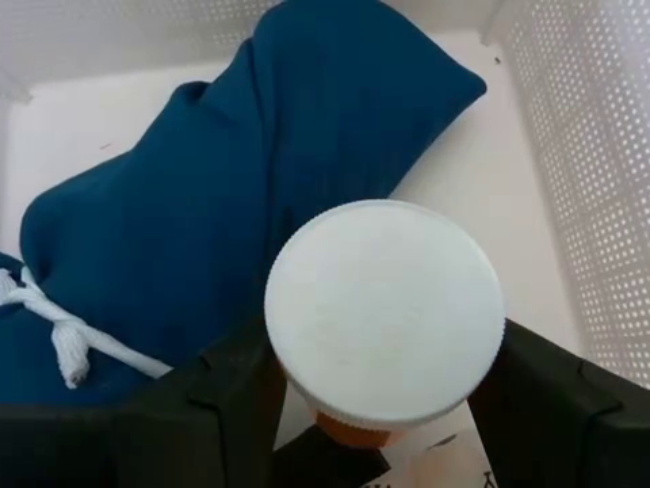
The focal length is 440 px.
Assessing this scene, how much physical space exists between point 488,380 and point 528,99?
6.82 inches

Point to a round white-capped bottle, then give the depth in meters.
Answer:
(383, 311), 0.082 meters

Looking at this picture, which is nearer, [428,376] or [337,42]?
[428,376]

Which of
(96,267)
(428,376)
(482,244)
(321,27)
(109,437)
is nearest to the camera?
(109,437)

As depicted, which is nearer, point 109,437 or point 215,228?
point 109,437

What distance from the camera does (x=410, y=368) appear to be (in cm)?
7.8

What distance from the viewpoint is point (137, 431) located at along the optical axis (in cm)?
3.9

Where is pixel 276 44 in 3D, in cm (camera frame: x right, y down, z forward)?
(-1.8, -7.3, 16.1)

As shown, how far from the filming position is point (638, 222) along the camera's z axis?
0.525 ft

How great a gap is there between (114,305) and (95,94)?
0.474ft

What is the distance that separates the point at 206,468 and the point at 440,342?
0.045 metres

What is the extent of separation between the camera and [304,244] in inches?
3.49

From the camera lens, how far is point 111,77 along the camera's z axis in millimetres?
223

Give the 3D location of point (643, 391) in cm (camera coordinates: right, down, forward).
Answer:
(4.6, 2.1, 6.3)

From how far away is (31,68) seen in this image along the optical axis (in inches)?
8.35

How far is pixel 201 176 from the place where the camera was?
0.143 m

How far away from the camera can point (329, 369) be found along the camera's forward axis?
0.078 m

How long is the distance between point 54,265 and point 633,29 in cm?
20.7
